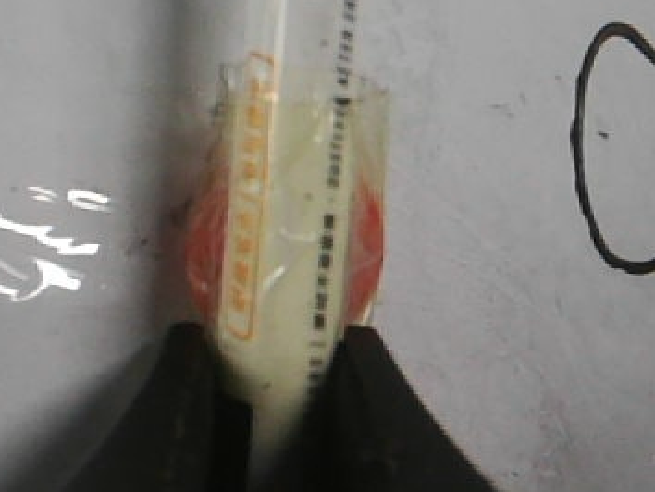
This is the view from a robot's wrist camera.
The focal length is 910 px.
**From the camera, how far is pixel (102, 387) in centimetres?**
About 11.7 centimetres.

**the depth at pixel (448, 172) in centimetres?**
About 14.4 centimetres.

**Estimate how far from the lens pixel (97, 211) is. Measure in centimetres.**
About 11.4 centimetres.

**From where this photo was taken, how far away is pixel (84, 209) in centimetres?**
About 11.3 centimetres.

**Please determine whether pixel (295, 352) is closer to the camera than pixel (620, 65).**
Yes.

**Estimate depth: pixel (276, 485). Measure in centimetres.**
About 10.4 centimetres.

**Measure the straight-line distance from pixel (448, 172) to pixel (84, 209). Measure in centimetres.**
About 5.9 centimetres.

